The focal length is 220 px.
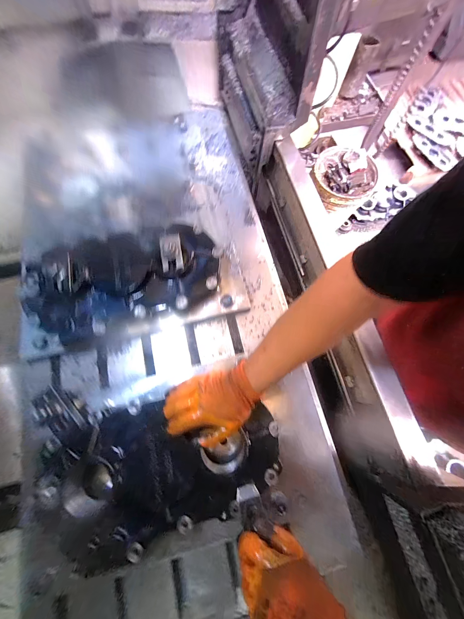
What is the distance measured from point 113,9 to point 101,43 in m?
0.146

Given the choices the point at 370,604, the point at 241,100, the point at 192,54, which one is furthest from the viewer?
the point at 192,54

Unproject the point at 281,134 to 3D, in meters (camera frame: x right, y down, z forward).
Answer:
(0.172, -0.606, 0.757)

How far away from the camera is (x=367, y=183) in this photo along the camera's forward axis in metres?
1.001

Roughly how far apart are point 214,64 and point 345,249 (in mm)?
1268

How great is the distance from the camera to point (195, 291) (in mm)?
486

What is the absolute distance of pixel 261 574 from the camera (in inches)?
10.29

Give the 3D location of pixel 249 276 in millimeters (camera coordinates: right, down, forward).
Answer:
(45, -84, 547)

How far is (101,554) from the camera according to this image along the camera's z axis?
12.76 inches

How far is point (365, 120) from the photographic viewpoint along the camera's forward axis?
4.083 feet

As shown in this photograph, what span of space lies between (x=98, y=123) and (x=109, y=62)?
0.297 m

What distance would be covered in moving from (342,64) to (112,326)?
112.1cm

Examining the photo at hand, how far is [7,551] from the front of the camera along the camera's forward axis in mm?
846

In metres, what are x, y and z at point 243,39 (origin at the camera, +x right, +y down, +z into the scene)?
(0.048, -1.173, 0.949)

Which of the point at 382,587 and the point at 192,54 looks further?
the point at 192,54

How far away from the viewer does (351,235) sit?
1.385 m

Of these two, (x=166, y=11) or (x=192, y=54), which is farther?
(x=192, y=54)

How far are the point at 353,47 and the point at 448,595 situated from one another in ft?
4.840

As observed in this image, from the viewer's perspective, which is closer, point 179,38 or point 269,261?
point 269,261

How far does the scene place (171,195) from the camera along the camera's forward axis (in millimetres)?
561

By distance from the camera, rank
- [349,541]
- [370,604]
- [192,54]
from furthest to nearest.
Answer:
1. [192,54]
2. [370,604]
3. [349,541]

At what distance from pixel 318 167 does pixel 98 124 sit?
4.338 ft

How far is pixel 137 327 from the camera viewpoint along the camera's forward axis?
0.475 m
